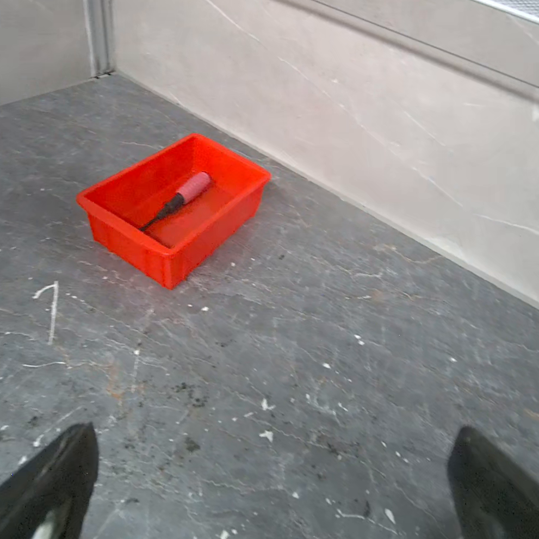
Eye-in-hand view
Measured from the fingertips, the screwdriver is 41.9 cm away.
